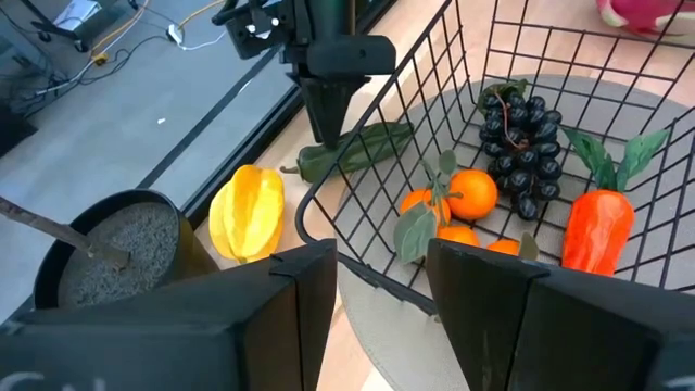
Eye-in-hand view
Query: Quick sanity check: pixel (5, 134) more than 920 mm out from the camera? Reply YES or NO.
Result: YES
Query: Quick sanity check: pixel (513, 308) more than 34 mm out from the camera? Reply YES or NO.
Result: YES
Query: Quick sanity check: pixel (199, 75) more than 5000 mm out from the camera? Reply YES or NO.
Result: NO
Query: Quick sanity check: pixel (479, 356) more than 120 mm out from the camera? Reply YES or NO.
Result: NO
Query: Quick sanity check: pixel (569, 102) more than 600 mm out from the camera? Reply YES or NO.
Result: NO
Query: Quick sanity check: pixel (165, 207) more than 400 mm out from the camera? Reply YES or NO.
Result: NO
